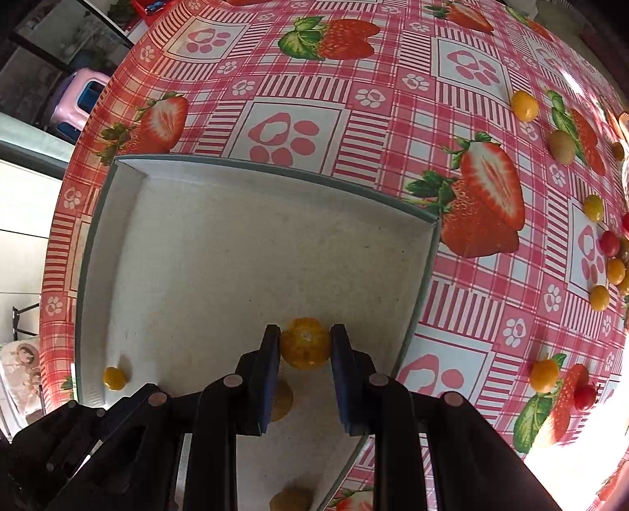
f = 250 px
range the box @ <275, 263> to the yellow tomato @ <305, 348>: 50 millimetres.
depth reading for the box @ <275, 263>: 134 millimetres.
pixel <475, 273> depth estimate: 119 millimetres.
